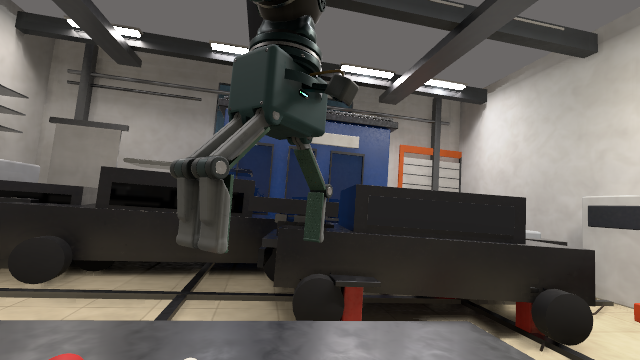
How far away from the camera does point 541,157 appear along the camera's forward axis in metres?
6.290

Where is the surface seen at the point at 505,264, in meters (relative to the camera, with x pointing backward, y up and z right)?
(-2.766, -0.786, 1.725)

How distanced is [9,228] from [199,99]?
4.858 meters

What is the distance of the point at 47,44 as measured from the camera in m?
6.904

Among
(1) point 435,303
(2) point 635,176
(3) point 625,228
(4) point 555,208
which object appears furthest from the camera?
(4) point 555,208

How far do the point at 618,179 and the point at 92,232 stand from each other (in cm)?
788.3

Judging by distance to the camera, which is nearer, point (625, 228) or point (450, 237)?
point (450, 237)

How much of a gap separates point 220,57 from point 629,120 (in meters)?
7.732

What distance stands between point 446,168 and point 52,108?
10.250 m

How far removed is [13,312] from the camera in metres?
2.555

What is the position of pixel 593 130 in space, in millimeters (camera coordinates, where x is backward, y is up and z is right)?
(-5332, 887, 4903)

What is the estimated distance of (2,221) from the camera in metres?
3.491

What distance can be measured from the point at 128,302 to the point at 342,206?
250.7 centimetres

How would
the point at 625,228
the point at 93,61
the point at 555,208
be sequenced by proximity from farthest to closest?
the point at 93,61 → the point at 555,208 → the point at 625,228

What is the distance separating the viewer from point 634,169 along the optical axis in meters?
4.689

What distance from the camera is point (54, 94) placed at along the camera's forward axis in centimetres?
703.9

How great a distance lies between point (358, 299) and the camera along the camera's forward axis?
259.0 cm

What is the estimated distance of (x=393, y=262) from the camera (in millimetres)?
2712

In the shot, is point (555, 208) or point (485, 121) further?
point (485, 121)

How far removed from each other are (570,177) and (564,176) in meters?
0.118

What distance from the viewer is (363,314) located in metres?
3.147

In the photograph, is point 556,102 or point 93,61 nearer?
point 556,102

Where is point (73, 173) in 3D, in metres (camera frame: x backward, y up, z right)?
(-6.056, 0.132, -5.019)
